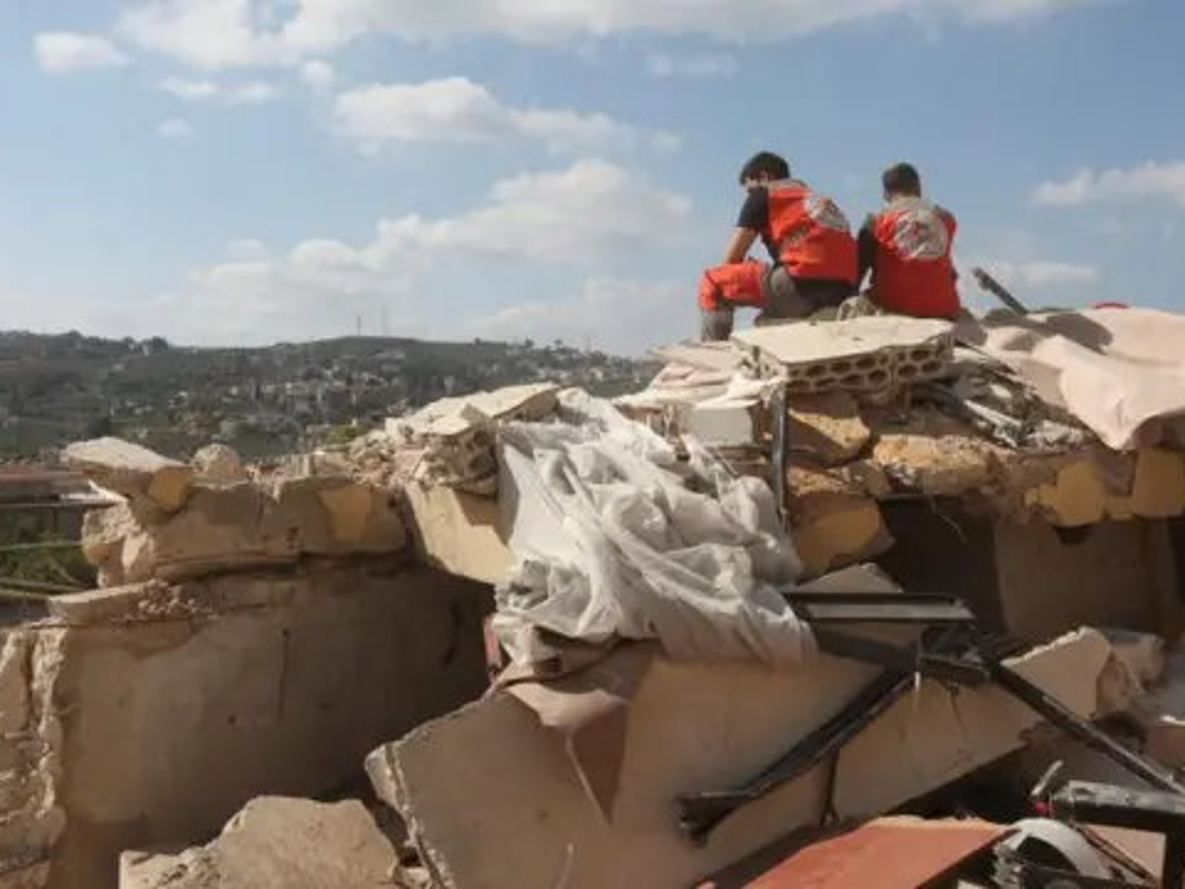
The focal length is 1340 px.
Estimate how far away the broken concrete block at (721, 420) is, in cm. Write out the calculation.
Endpoints: (685, 422), (756, 423)
Real size ~ 24.6 cm
Size in pixels = sqrt((756 - 685)**2 + (423 - 422)**2) = 71 px
Depth = focal length * real size / size in pixels = 1340 * 24.6 / 71 = 464.3 cm
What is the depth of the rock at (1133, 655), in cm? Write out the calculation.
Endpoints: (1103, 627), (1156, 681)
Real size ~ 26.3 cm
Size in pixels = sqrt((1156 - 1103)**2 + (681 - 627)**2) = 76 px
Depth = focal length * real size / size in pixels = 1340 * 26.3 / 76 = 463.7 cm
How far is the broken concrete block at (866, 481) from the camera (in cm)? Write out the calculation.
Endpoints: (844, 464), (891, 495)
Real size ~ 19.1 cm
Size in pixels = sqrt((891 - 844)**2 + (495 - 464)**2) = 56 px
Depth = focal length * real size / size in pixels = 1340 * 19.1 / 56 = 457.0 cm
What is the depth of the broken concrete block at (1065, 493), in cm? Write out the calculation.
Endpoints: (1024, 495), (1106, 494)
Real size ~ 30.2 cm
Size in pixels = sqrt((1106 - 1024)**2 + (495 - 494)**2) = 82 px
Depth = focal length * real size / size in pixels = 1340 * 30.2 / 82 = 493.5 cm
